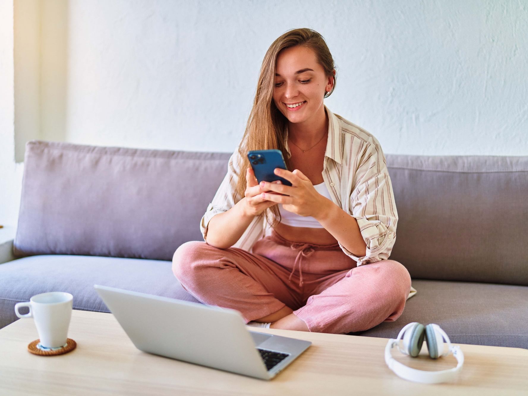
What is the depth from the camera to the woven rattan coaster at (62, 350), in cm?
90.8
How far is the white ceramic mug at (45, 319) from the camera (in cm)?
90.4
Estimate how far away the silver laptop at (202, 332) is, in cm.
83.3
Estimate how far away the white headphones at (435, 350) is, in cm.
88.8
